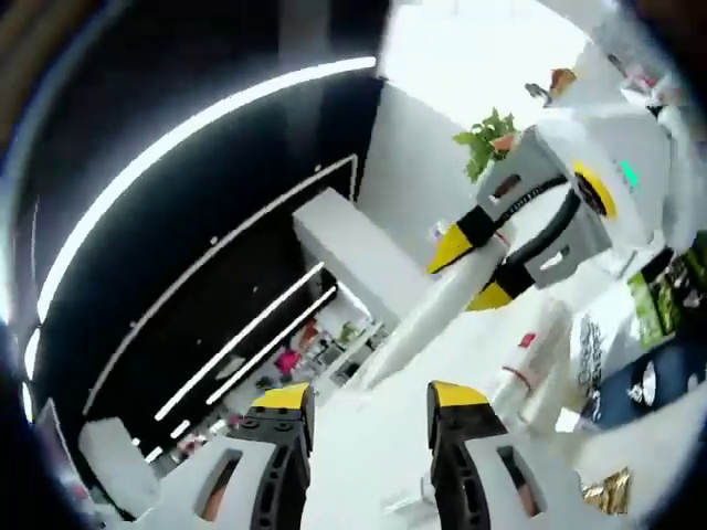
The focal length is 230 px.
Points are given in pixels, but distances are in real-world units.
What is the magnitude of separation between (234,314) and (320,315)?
6.548ft

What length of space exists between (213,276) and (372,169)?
9.242ft

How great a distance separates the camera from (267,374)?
4577mm

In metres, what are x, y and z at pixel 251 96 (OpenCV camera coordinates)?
(-0.831, -1.333, 1.171)

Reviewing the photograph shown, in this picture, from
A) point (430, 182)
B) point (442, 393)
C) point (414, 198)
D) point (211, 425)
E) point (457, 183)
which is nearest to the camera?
point (442, 393)

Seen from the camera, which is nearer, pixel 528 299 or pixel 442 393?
pixel 442 393

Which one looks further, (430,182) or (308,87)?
(430,182)

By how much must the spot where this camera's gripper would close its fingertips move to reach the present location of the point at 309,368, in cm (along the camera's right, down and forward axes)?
(-109.1, 174.6, 422.7)

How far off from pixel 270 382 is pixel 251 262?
291.8 centimetres

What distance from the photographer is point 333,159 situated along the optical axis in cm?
289.3

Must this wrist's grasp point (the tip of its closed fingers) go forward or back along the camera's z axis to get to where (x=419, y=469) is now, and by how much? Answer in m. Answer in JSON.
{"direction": "forward", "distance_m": 0.044}

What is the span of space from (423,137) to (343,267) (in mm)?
1916

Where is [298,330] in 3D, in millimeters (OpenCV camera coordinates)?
(-1489, 1185, 5067)

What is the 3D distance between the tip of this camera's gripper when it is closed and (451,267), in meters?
0.094

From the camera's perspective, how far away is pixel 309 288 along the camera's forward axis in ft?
16.375

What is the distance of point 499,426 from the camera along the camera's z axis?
0.197ft

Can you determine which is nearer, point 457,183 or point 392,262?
point 457,183

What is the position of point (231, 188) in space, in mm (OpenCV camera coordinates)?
(-1403, -950, 2044)

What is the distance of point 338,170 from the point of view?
3.190 m

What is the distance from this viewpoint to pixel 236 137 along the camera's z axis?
5.394ft

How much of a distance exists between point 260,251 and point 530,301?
11.194 feet

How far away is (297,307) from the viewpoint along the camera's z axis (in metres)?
5.035

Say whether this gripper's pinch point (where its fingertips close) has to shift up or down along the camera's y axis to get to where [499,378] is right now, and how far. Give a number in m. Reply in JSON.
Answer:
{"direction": "down", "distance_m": 0.034}

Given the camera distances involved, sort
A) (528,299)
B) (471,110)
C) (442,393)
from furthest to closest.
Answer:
(471,110)
(528,299)
(442,393)

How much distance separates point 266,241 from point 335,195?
1.191m

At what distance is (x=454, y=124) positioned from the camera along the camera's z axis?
6.300 feet

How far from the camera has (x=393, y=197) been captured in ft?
11.399
